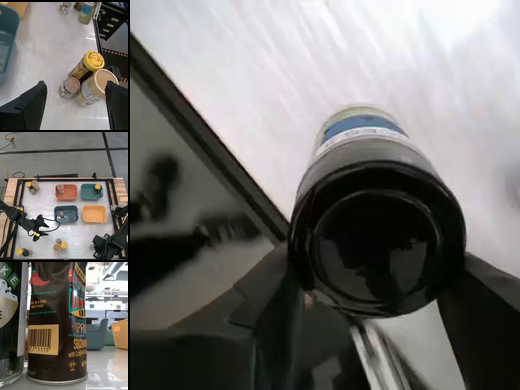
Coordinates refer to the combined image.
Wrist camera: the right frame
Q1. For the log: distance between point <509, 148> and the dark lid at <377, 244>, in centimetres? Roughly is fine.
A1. 16

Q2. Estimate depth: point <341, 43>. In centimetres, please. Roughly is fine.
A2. 21

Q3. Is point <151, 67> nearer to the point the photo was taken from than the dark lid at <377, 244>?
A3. No.

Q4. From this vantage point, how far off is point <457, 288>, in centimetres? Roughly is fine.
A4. 9

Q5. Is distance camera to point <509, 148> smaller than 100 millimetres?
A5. No.

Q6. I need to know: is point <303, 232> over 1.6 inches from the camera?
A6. Yes.

